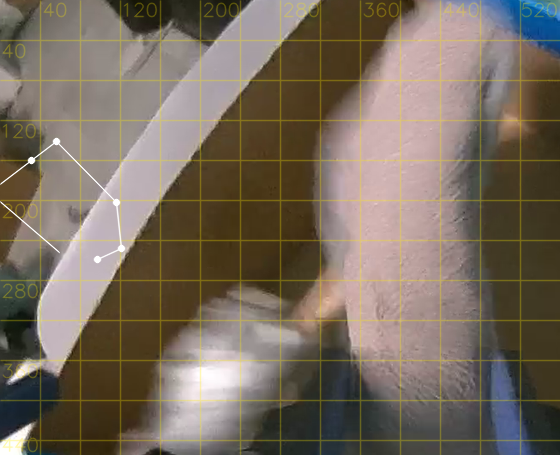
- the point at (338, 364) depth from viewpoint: 11.4 cm
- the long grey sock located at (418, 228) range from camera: 12.7 cm
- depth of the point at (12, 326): 152.3 cm
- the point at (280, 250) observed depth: 29.8 cm
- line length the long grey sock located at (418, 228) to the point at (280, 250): 17.5 cm
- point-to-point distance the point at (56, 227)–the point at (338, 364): 171.6 cm
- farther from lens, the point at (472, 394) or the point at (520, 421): The point at (472, 394)
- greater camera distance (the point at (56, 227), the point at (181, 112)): The point at (56, 227)
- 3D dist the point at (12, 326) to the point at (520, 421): 172.8 cm
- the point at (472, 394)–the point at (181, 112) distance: 33.4 cm
